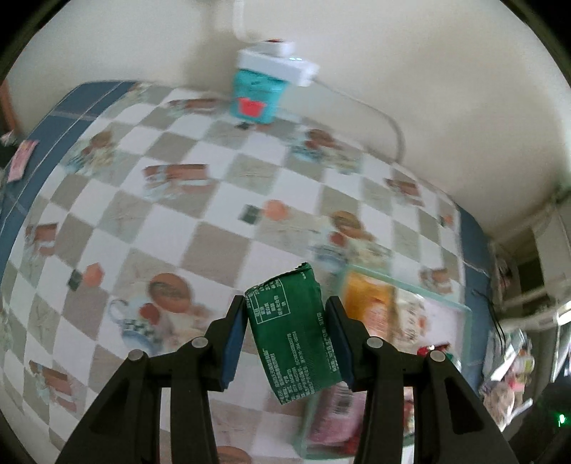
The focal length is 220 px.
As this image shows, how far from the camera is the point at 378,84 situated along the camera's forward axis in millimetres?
271

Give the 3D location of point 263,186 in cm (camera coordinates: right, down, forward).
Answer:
(-2.8, -7.8, 28.5)

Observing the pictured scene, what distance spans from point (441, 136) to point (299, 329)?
1.477ft

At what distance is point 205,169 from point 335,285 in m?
0.229

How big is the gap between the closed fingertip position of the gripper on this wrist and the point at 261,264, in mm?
119

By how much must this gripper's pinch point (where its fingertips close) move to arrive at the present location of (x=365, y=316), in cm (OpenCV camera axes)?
(8.4, 3.9, 7.7)

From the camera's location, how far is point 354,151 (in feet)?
1.211

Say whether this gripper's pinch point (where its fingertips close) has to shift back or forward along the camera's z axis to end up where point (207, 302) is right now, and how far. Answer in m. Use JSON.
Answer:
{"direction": "forward", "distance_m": 0.084}

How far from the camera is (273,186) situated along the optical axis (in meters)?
0.290

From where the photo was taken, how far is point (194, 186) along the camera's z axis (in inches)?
10.18

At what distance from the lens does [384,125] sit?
343 mm

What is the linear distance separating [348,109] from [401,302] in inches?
13.34

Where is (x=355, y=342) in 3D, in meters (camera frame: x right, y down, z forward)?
(0.028, 0.039, 0.079)

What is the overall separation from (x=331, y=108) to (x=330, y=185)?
0.164 metres

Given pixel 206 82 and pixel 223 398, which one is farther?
pixel 206 82

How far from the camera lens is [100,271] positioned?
0.187m

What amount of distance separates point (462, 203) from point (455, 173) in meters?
0.116

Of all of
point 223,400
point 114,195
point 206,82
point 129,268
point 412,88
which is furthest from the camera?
point 206,82

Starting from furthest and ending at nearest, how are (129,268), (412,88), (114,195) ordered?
(412,88) → (114,195) → (129,268)

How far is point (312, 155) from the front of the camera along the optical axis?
336mm

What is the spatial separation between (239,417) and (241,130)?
0.396 meters

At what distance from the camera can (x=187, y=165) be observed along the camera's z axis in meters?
0.267

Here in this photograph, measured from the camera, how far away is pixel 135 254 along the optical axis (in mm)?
208

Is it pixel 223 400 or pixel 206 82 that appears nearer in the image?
pixel 223 400

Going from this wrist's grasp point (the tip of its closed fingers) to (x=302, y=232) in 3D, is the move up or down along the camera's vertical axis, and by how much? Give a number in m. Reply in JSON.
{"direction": "up", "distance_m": 0.051}

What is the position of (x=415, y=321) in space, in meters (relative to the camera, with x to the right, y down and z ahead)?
(0.179, 0.104, 0.248)

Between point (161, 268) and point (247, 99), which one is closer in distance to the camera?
point (161, 268)
